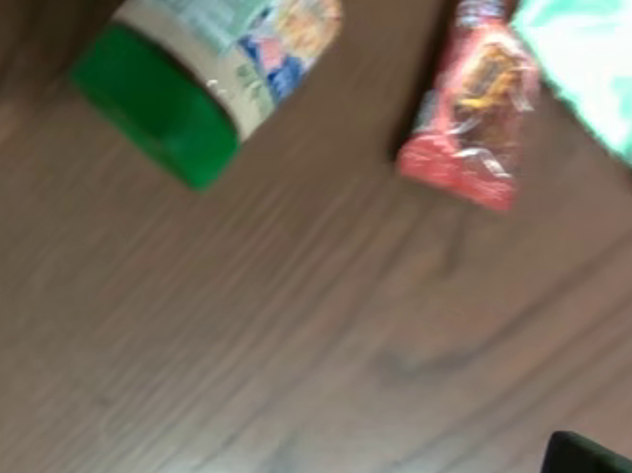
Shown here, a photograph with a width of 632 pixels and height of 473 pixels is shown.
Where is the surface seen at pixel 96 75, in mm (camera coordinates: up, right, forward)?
(55, -75, 205)

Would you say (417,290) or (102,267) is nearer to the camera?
(102,267)

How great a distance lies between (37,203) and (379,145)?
152 mm

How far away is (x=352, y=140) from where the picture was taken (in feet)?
0.932

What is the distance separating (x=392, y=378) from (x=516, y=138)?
117 mm

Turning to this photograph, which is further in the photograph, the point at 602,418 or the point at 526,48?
the point at 602,418

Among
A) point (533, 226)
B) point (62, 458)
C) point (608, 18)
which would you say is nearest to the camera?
point (62, 458)

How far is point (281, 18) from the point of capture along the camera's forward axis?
0.210 metres

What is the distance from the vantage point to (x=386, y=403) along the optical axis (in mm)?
282

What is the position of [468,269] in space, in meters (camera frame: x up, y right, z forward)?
(-0.015, 0.067, 0.293)

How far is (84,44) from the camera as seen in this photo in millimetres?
261

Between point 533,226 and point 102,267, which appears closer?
point 102,267

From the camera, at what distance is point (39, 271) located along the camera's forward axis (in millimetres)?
252

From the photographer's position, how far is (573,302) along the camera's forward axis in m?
0.303

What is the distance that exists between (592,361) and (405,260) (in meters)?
0.099

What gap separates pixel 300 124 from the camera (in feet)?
0.917

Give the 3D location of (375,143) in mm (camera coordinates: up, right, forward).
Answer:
(41, 25, 286)

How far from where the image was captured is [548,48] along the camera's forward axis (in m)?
0.277

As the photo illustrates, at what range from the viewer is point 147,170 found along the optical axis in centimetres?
26.4

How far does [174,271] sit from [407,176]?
0.366 feet

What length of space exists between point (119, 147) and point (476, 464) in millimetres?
214

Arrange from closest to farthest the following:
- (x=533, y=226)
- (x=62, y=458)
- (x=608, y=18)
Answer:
(x=62, y=458)
(x=608, y=18)
(x=533, y=226)

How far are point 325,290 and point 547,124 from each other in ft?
0.412
